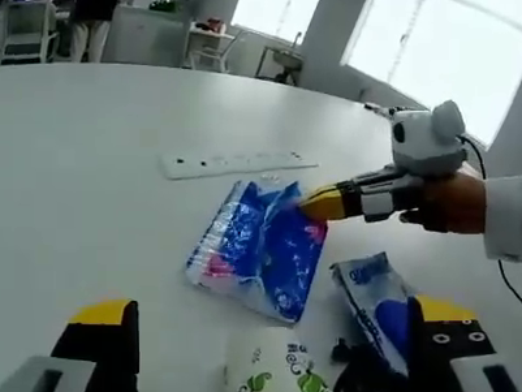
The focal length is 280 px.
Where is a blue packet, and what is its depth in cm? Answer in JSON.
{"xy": [257, 253], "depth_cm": 23.2}
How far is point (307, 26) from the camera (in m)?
2.92
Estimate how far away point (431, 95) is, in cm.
209.3
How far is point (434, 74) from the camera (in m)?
2.04
